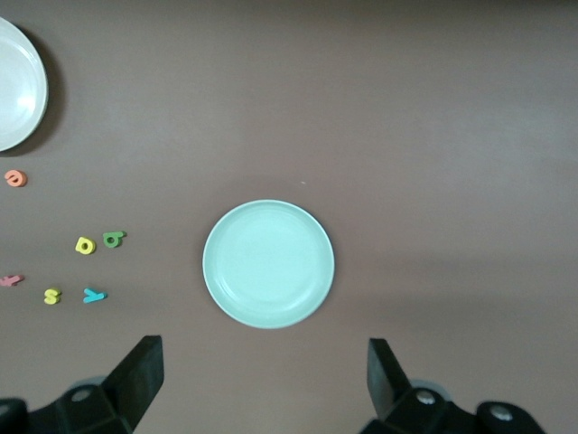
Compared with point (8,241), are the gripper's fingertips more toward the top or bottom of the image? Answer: bottom
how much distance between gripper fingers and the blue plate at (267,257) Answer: 38.4 centimeters
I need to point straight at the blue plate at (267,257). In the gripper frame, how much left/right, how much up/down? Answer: 2.2 centimeters left / 4.5 centimeters down
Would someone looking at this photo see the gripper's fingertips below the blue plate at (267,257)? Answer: yes
